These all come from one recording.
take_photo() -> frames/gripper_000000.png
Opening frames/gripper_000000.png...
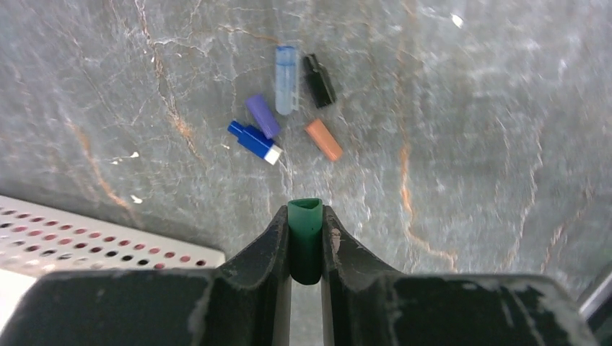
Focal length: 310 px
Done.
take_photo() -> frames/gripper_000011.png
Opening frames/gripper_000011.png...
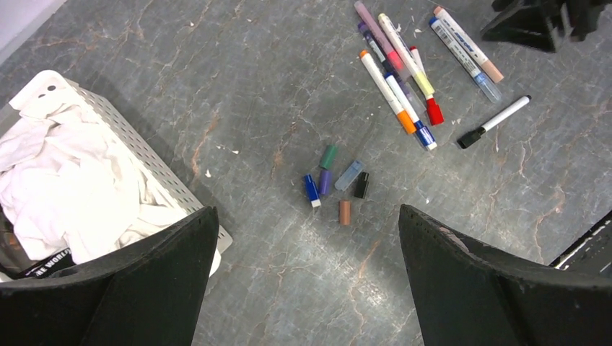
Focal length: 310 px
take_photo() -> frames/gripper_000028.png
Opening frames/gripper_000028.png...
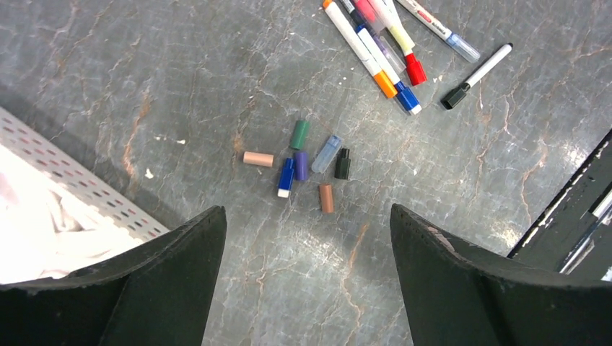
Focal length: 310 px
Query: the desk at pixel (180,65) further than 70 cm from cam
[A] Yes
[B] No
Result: [B]
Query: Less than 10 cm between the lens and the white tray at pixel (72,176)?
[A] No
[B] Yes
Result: [A]
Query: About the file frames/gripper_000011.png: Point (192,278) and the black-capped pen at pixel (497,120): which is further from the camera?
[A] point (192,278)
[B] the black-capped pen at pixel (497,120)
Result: [B]
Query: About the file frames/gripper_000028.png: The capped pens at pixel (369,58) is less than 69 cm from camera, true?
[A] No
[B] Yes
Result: [B]
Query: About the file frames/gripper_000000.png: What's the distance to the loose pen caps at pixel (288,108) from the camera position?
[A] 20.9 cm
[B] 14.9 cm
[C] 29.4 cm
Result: [A]
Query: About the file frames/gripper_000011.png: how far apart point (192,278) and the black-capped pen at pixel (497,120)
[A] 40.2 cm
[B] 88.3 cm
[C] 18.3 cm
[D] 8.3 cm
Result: [A]
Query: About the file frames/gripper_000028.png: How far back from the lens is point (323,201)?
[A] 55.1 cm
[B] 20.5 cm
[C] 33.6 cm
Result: [C]
